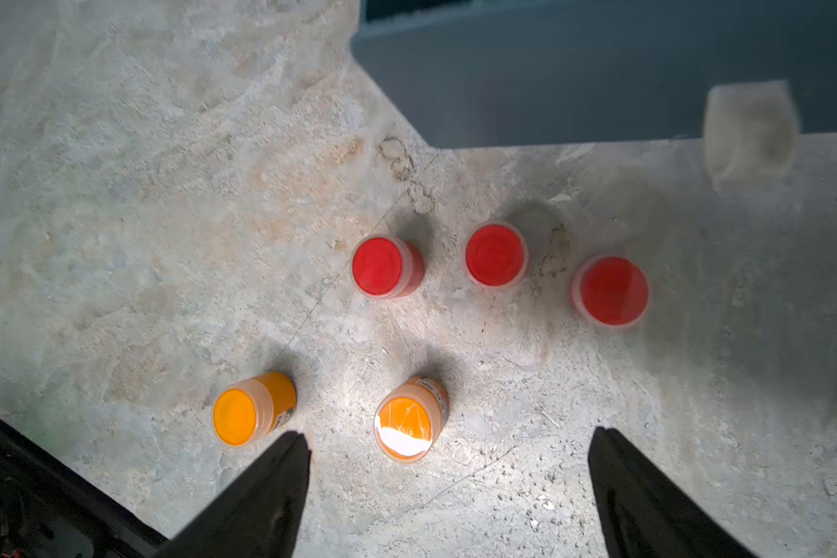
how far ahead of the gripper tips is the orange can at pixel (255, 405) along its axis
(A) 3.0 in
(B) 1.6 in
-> A
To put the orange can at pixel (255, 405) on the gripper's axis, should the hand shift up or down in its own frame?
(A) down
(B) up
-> A
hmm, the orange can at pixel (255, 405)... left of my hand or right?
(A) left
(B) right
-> A
